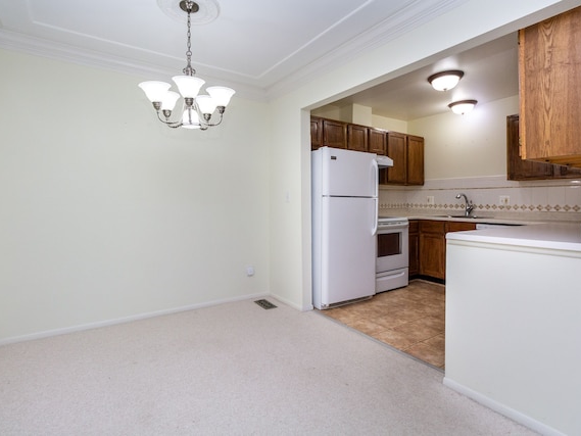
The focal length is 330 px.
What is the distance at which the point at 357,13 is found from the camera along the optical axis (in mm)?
2252

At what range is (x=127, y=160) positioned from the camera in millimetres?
3026

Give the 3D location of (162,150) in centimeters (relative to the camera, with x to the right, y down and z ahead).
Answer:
(-126, -67, 320)

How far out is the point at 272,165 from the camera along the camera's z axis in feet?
12.8

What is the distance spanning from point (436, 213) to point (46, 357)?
16.4ft

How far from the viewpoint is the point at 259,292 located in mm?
3900

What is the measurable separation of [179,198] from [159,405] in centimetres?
198

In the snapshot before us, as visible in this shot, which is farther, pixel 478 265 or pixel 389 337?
pixel 389 337

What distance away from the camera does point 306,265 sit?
11.3 feet

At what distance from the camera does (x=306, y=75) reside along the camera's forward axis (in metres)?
3.17

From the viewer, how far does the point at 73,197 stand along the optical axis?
2788 mm

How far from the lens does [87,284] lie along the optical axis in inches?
114

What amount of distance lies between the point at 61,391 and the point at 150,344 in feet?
2.30

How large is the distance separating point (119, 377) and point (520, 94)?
2.95m

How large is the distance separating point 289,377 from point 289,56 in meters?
2.59

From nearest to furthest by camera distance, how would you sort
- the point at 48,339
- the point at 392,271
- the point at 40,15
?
1. the point at 40,15
2. the point at 48,339
3. the point at 392,271

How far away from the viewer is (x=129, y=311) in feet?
10.2

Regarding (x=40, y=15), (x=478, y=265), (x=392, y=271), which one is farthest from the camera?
(x=392, y=271)

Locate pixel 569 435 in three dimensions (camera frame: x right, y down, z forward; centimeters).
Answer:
(130, 102, 156)

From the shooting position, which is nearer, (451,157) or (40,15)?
(40,15)

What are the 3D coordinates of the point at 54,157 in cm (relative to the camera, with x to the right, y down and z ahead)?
(-199, -51, 271)

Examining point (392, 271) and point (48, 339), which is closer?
point (48, 339)

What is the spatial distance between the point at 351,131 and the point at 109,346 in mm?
3387
